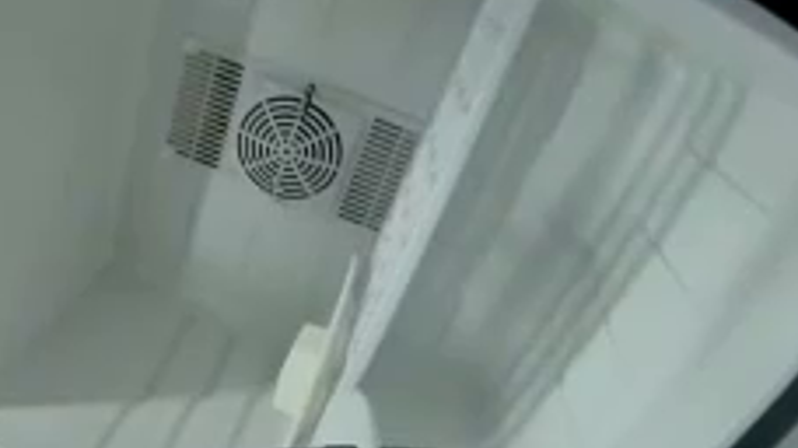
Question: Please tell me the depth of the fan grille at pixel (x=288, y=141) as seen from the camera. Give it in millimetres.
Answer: Roughly 385 mm.

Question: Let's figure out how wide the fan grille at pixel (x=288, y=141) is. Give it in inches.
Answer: Roughly 3.0 in.

